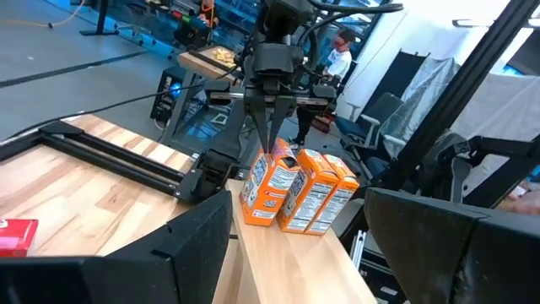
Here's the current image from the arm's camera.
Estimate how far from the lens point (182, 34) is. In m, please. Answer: 3.63 m.
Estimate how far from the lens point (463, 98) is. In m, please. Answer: 0.49 m.
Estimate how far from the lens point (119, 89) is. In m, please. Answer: 2.75 m.
